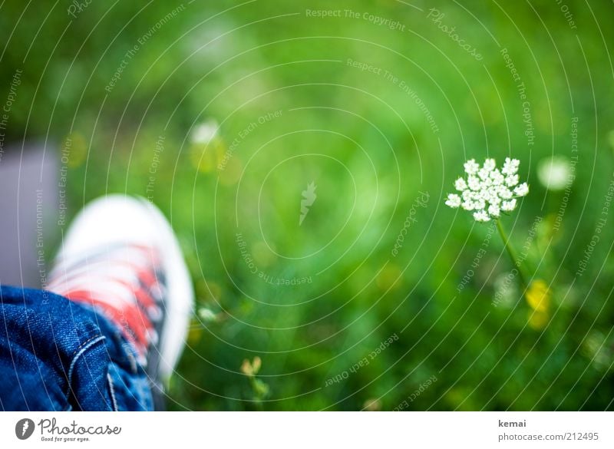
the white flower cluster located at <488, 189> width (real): 5.5 centimeters
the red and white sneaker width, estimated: 9.8 centimeters
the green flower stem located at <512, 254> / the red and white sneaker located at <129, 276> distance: 31.7 centimeters
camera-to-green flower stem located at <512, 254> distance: 53.8 centimeters
